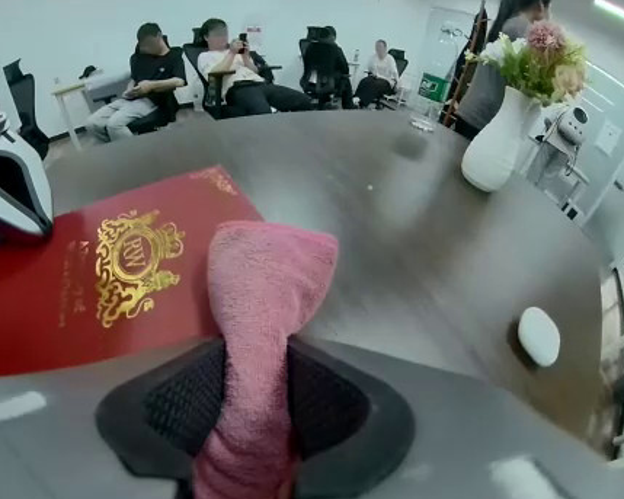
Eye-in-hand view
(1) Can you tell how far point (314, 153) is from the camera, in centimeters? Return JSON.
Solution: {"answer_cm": 36.3}
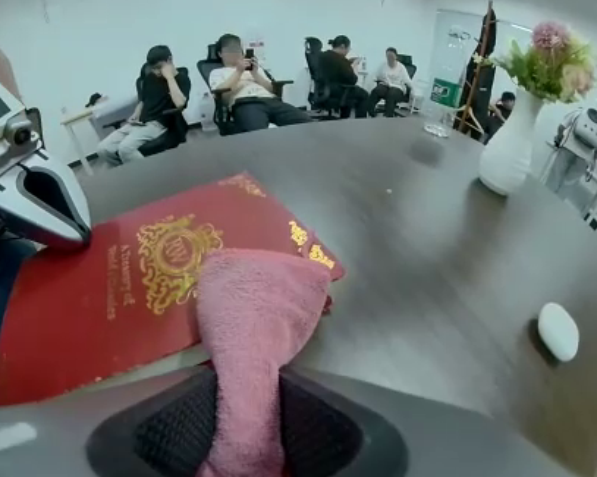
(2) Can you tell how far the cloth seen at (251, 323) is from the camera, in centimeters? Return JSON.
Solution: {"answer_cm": 9.7}
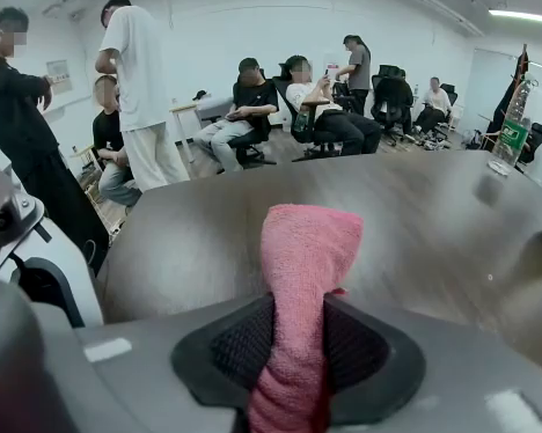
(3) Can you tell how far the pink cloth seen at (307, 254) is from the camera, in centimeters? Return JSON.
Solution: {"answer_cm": 10.5}
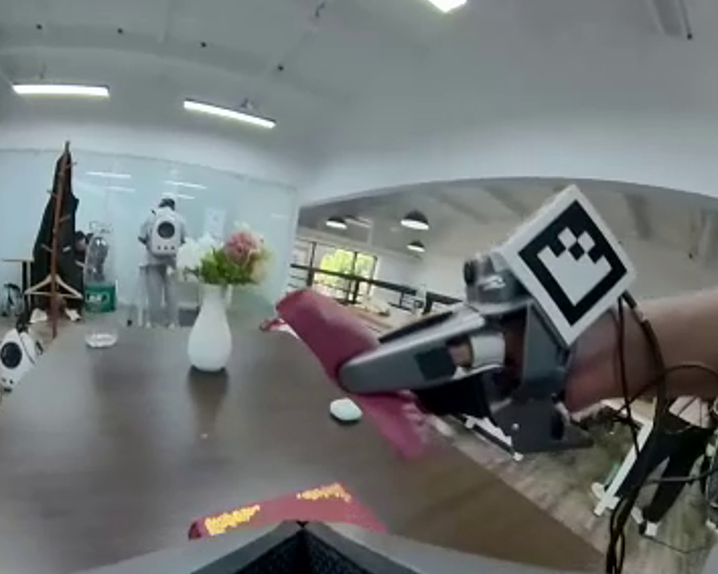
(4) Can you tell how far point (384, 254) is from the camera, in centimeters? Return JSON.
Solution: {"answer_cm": 592.4}
